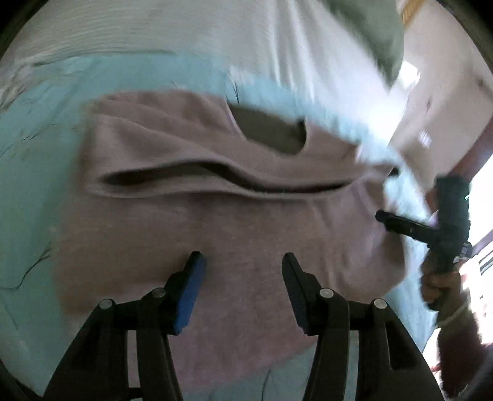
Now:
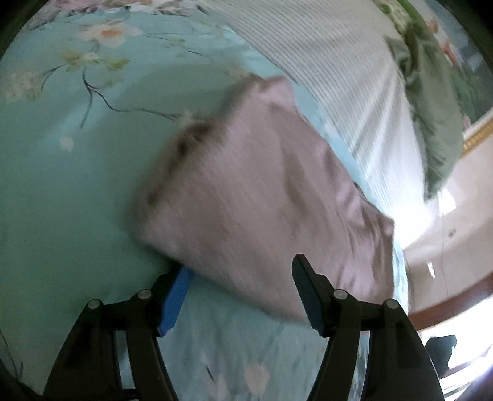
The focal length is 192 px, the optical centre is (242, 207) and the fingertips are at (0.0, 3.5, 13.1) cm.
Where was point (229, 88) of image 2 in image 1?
[79, 152]
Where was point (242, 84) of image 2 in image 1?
[90, 135]
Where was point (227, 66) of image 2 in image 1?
[73, 115]
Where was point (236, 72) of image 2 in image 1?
[84, 113]
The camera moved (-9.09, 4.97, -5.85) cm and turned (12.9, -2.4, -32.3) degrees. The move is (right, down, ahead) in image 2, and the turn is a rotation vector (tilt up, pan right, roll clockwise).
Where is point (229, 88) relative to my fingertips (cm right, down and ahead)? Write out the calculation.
Match in image 1: (79, 152)
Lens distortion: too large to triangulate
Depth by eye ~ 21.4 cm
Right of the camera ~ -1.7 cm
Down from the camera ~ -15.3 cm
From the fingertips = (right, down, depth) - fingertips = (-1.7, -15.3, 21.4) - (0.0, 3.5, 13.1) = (-1.7, -18.8, 8.3) cm
Would closing now pinch that exact spot? no
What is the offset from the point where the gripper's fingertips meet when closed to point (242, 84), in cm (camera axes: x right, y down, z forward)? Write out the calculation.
Match in image 1: (90, 135)
Lens distortion: too large to triangulate
Depth by eye ~ 23.7 cm
Right of the camera ~ -0.1 cm
Down from the camera ~ -17.8 cm
From the fingertips = (right, down, depth) - fingertips = (-0.1, -17.8, 23.7) - (0.0, 3.5, 13.1) = (-0.1, -21.3, 10.6) cm
Would closing now pinch that exact spot? no
